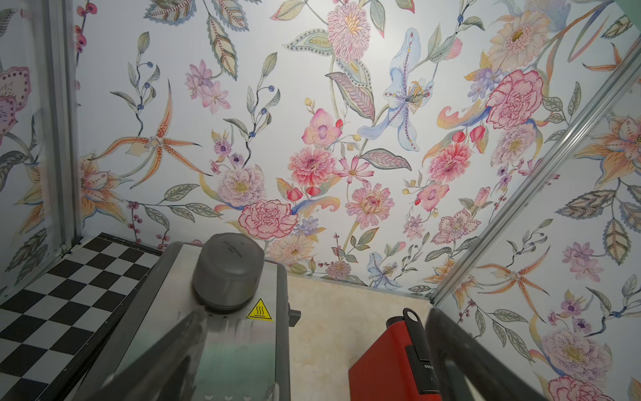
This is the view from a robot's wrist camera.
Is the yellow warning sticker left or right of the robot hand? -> left
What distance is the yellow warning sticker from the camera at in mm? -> 262
